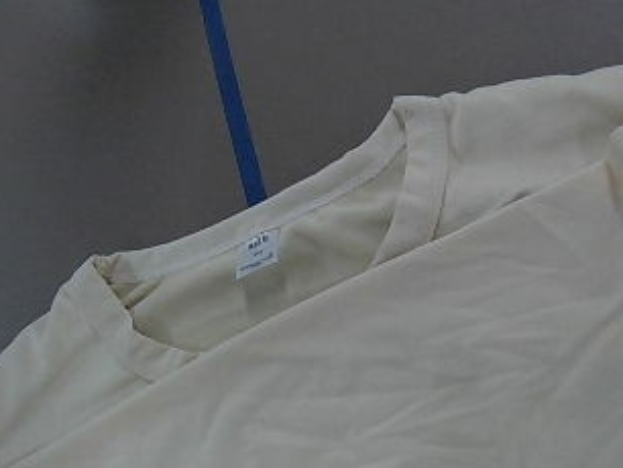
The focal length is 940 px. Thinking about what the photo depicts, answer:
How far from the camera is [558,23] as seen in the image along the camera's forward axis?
39.1 cm

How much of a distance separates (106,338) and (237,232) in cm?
7.9

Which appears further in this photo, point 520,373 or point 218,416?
point 218,416

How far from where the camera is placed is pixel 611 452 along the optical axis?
0.33m

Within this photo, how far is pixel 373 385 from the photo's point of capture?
376 mm

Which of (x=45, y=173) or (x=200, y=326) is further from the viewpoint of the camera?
(x=45, y=173)

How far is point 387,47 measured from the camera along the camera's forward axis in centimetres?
42.3

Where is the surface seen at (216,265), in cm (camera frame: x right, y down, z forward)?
(-4.3, 1.4, 42.7)

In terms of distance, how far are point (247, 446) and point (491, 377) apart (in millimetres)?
108

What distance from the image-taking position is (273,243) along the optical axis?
414 millimetres

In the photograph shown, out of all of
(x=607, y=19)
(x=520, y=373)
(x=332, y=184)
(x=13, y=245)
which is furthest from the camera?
(x=13, y=245)

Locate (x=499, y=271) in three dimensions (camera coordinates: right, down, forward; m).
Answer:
(0.074, 0.015, 0.367)

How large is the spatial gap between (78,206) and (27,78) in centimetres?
8.9

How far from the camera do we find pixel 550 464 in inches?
13.19

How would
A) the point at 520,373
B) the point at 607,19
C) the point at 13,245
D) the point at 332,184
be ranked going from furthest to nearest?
the point at 13,245, the point at 332,184, the point at 607,19, the point at 520,373

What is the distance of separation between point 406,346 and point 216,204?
0.396 feet

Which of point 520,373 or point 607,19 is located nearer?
point 520,373

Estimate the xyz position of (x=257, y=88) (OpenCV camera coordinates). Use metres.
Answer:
(-0.025, -0.068, 0.448)

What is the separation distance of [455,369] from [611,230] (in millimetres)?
79

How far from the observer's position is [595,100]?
0.37 meters

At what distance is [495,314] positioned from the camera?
36.3 centimetres

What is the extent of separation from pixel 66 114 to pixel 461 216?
0.23m

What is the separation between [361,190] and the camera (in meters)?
0.41
